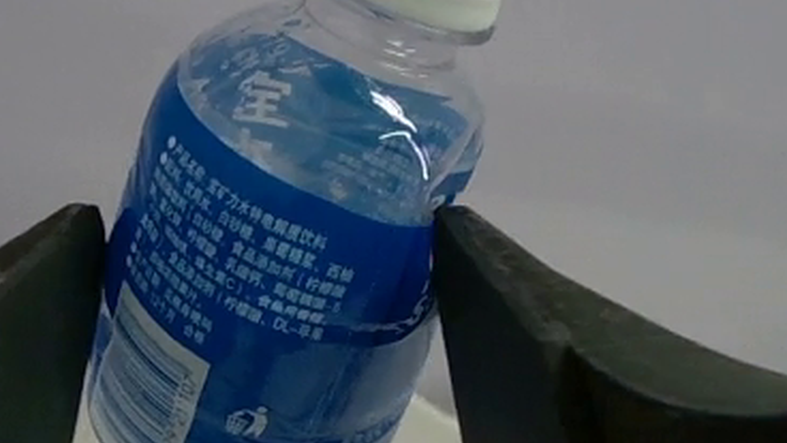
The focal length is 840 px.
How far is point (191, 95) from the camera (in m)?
0.132
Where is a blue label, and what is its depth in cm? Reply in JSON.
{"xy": [261, 347], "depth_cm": 13.3}
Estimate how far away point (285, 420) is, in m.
0.139
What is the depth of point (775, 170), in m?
0.501
